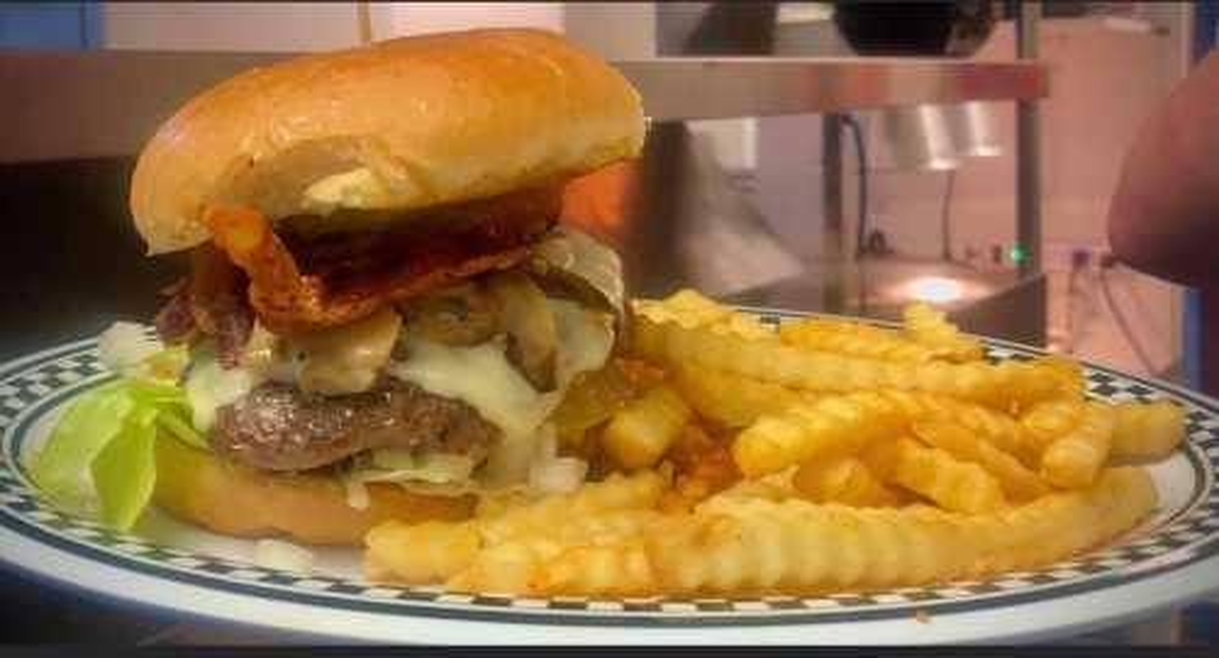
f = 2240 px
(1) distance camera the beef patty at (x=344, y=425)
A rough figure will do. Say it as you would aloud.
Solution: Four hundred ninety-one millimetres.
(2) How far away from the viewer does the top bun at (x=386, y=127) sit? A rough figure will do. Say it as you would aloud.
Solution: Four hundred eighty-two millimetres.
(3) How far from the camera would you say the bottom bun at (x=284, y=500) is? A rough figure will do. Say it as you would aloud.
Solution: Four hundred ninety-eight millimetres.
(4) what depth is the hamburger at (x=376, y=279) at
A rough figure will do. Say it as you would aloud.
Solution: Four hundred ninety-one millimetres.
